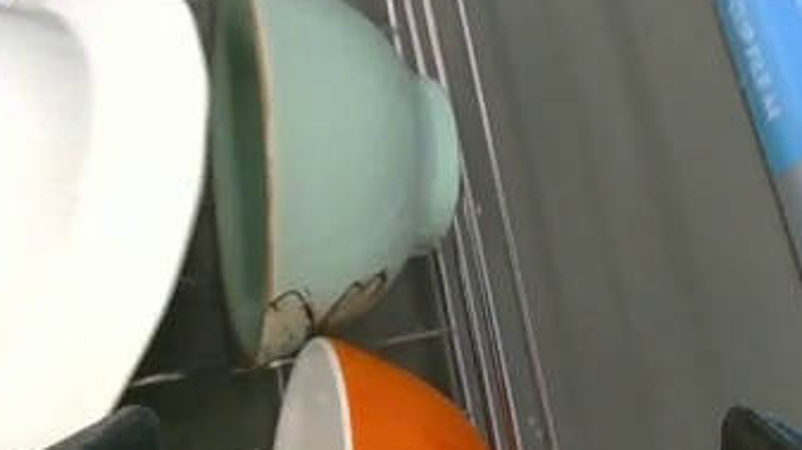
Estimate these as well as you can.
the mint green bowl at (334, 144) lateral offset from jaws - Left 29 mm
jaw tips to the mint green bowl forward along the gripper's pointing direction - 103 mm
